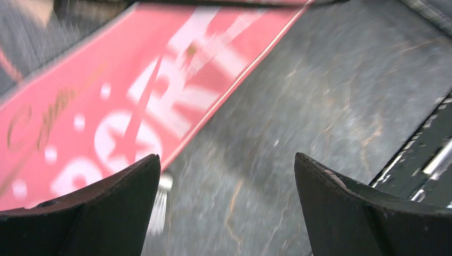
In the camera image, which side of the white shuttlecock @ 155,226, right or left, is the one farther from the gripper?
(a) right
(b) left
b

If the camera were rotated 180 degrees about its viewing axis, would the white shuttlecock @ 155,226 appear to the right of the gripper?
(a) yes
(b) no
a

